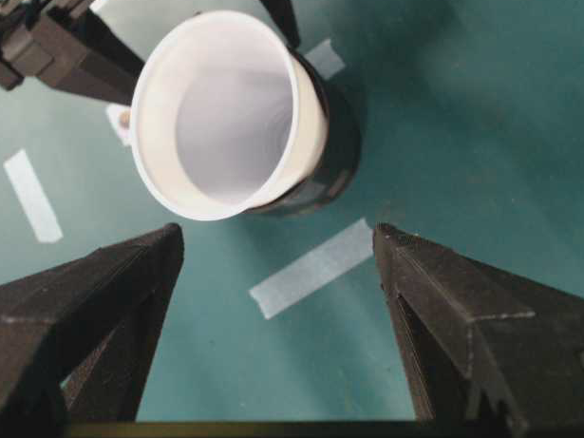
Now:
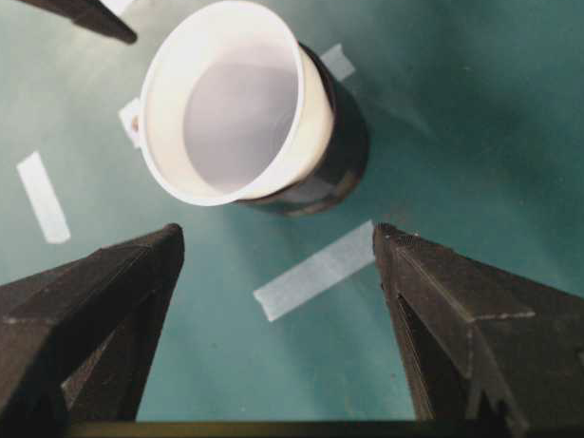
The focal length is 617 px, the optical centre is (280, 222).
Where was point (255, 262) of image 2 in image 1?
[250, 261]
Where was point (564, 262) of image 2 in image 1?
[555, 260]
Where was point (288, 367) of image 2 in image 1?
[286, 364]
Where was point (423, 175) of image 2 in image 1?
[415, 173]
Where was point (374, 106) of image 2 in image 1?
[365, 103]
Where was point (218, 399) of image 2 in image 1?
[218, 396]
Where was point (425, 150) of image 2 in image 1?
[417, 148]
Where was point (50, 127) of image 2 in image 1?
[36, 125]
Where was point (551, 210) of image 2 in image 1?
[542, 208]
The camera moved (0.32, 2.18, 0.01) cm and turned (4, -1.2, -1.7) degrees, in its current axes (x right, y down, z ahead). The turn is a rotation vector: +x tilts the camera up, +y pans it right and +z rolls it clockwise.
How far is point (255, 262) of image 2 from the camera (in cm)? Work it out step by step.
Match in image 1: (250, 261)
Lens distortion: small
With the camera's turn undone = (250, 261) rotated by (-4, 1.2, 1.7) degrees = (261, 304)
Shift in y = 304 - 262 = 42 px
Pixels from centre = 304 - 222 = 82 px
Depth = (focal length · move down - pixels from centre · move ahead) / shift = (617 · 2.18 - 82 · 0.01) / 42 = (1345.06 - 0.82) / 42 = 1344.24 / 42 = 32.0 cm
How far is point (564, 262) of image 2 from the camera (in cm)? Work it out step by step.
Match in image 1: (555, 260)
Lens distortion: small
With the camera's turn undone = (555, 260) rotated by (-4, 1.2, 1.7) degrees = (571, 313)
Shift in y = 313 - 262 = 51 px
Pixels from centre = 313 - 222 = 91 px
Depth = (focal length · move down - pixels from centre · move ahead) / shift = (617 · 2.18 - 91 · 0.01) / 51 = (1345.06 - 0.91) / 51 = 1344.15 / 51 = 26.4 cm
